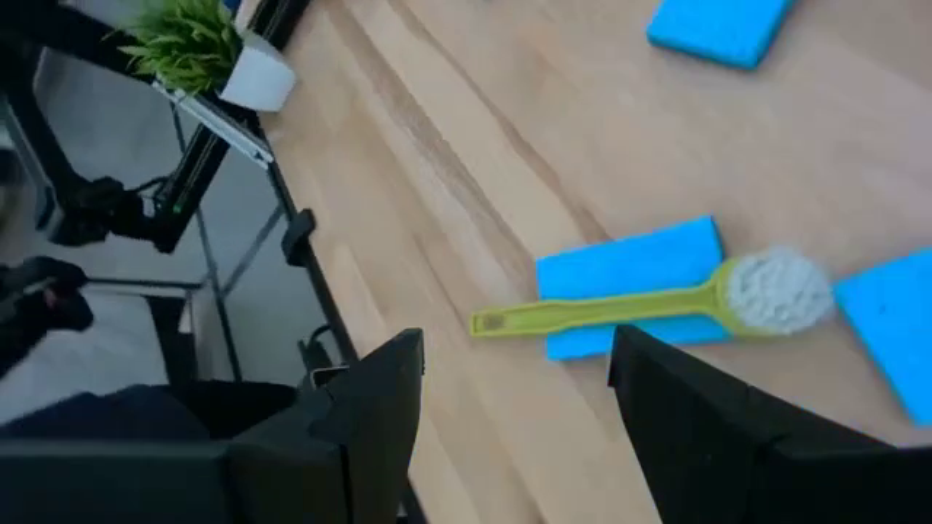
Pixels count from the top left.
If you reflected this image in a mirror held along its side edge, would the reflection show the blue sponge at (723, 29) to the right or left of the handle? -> left
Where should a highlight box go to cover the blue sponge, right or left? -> right
